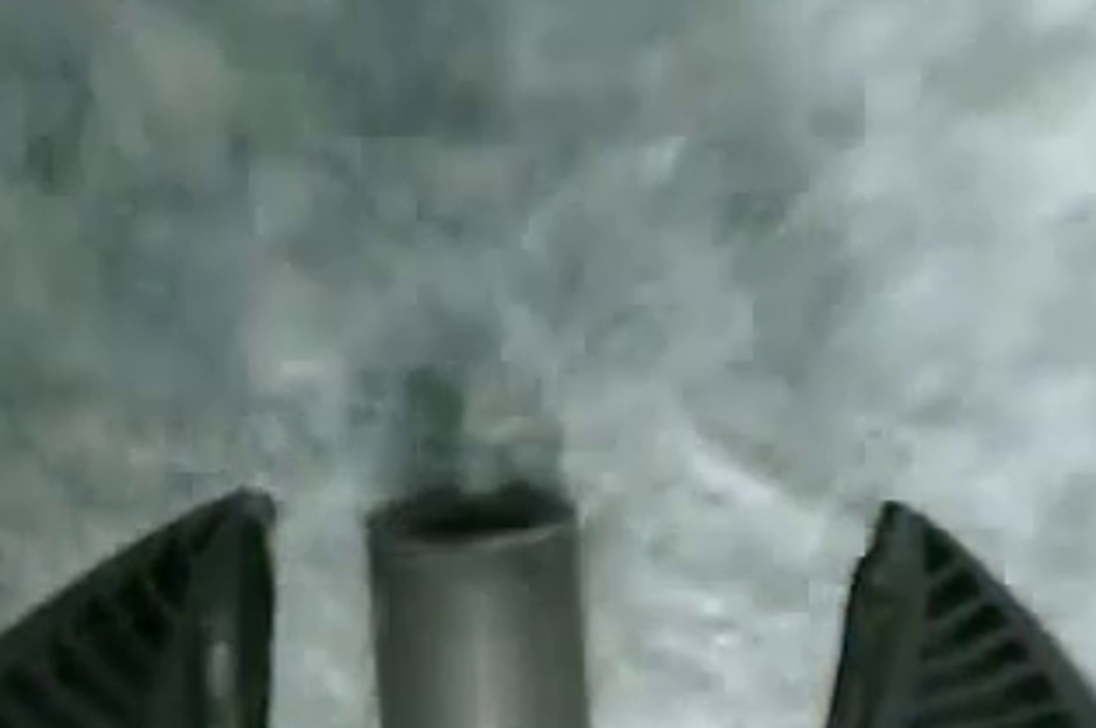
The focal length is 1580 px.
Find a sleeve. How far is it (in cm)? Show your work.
Pixel: (484, 719)
Opposite edges: (380, 718), (590, 705)
Size in pixels = √((590 - 380)² + (718 - 705)²) = 210 px
Physical size ≈ 1.7 cm
Distance = focal length · physical size / size in pixels = 1580 · 1.7 / 210 = 12.8 cm
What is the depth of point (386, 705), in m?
0.131
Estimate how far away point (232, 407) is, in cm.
13.6
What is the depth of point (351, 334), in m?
0.136
